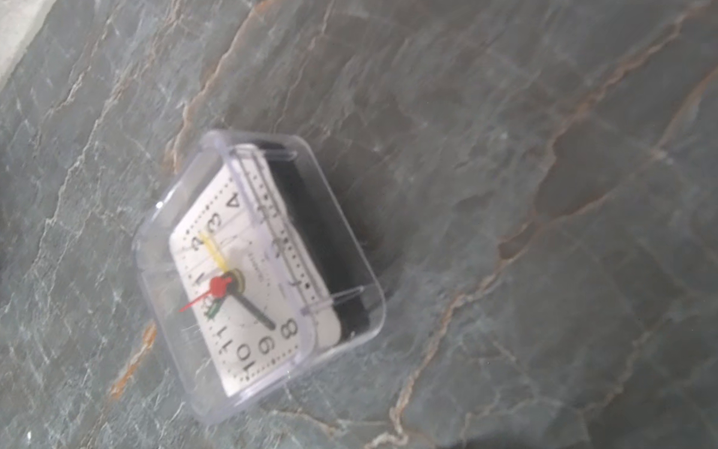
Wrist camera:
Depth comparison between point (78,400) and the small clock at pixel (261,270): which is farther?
That's point (78,400).
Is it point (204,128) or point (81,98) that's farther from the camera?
The farther one is point (81,98).
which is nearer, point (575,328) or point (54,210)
Should be point (575,328).
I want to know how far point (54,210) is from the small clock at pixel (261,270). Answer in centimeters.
Straight line: 15.1 cm.
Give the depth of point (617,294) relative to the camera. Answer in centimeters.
8.9 cm from the camera.
